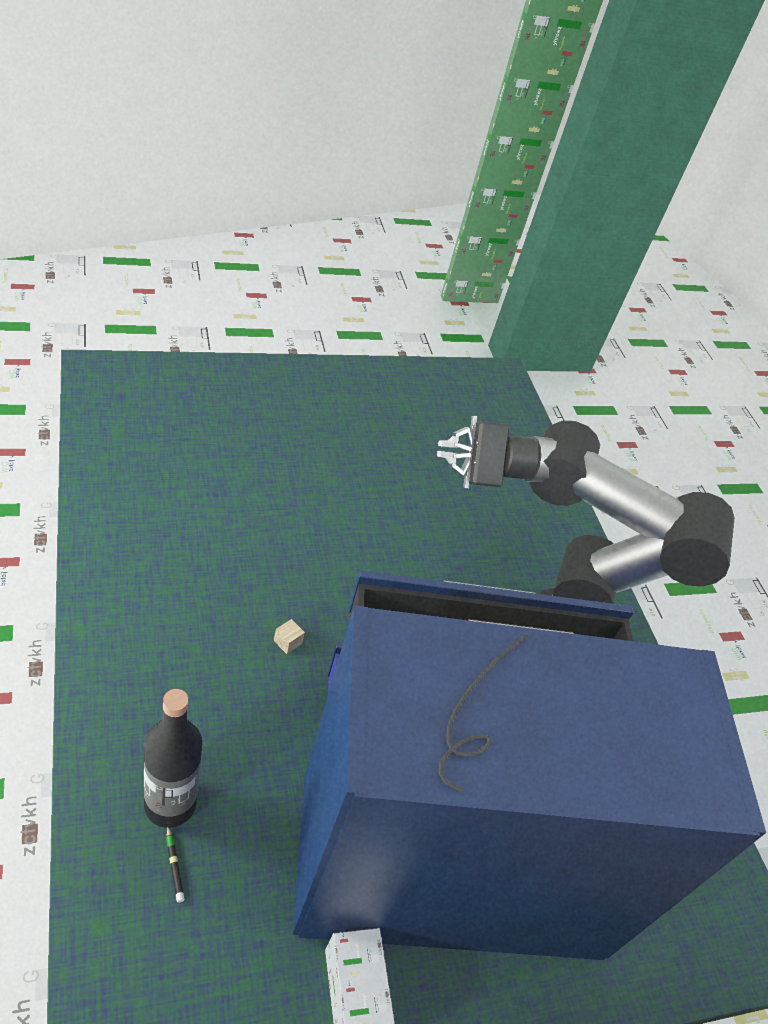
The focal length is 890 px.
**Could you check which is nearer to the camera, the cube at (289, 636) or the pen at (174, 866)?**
The pen

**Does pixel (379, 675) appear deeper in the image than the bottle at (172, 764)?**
Nope

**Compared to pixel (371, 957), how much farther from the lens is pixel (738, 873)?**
26 centimeters

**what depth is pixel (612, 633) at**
135 centimeters

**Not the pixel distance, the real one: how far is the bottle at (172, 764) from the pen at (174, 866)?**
20 centimeters

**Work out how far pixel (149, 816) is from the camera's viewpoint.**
129 centimeters

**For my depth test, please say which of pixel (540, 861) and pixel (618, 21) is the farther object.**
Pixel (618, 21)

